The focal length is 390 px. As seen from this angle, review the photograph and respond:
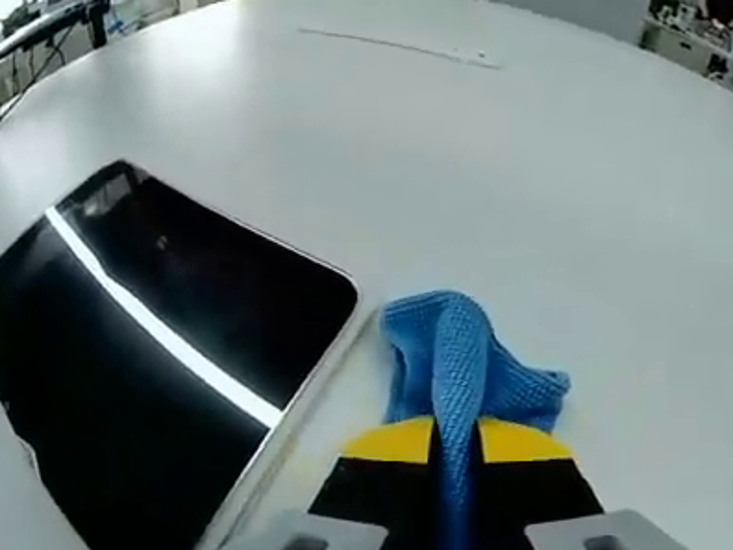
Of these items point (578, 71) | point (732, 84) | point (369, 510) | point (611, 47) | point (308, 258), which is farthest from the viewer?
point (732, 84)

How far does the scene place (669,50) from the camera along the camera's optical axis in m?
1.69

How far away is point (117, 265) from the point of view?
17.5 centimetres

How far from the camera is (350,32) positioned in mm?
476

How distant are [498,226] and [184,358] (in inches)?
6.51

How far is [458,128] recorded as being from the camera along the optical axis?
0.898 feet

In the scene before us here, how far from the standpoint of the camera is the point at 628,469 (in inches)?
4.24

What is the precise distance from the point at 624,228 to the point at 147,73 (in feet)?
1.76

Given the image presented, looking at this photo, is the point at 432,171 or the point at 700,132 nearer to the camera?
the point at 432,171

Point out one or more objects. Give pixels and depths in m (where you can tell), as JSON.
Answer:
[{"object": "mirror", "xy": [136, 350]}, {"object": "blue cloth", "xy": [459, 371], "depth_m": 0.109}, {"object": "table", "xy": [598, 163], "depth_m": 0.248}]

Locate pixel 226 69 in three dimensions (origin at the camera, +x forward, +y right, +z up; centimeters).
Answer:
(37.5, -16.7, 22.3)

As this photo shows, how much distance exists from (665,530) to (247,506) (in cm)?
14.5

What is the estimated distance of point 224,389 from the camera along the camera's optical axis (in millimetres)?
133

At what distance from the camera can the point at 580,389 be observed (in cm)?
13.3

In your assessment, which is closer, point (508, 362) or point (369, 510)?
point (369, 510)

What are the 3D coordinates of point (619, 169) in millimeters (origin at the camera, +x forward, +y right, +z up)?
(246, 192, 80)

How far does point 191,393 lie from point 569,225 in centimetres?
20.7

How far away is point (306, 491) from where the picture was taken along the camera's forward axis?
0.370 feet
